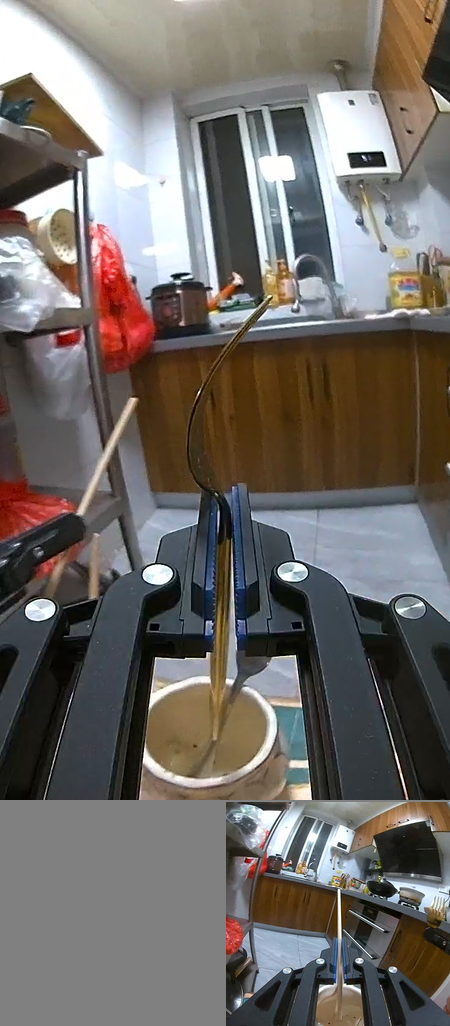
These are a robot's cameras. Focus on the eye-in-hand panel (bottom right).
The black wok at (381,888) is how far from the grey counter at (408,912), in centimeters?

Roughly 58.2 centimeters

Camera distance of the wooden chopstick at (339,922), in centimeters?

Roughly 14.7 centimeters

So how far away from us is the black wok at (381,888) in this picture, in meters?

Roughly 1.003 meters

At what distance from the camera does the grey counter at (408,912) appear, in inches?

Roughly 19.0 inches

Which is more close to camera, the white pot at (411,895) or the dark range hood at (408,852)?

The white pot

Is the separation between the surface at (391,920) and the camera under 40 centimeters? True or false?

False

